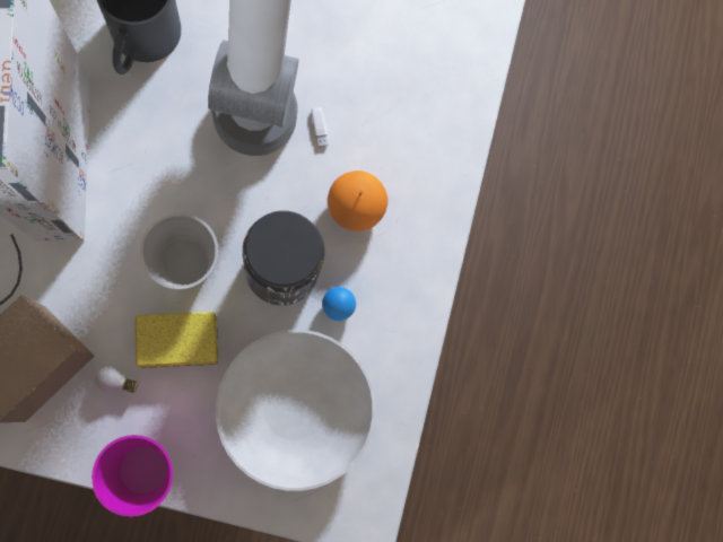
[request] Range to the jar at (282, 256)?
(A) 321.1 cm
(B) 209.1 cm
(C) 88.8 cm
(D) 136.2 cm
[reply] C
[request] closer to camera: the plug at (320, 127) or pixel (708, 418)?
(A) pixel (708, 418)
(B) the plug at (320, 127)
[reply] B
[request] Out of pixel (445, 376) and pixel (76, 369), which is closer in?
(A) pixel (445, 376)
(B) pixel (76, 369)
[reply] B
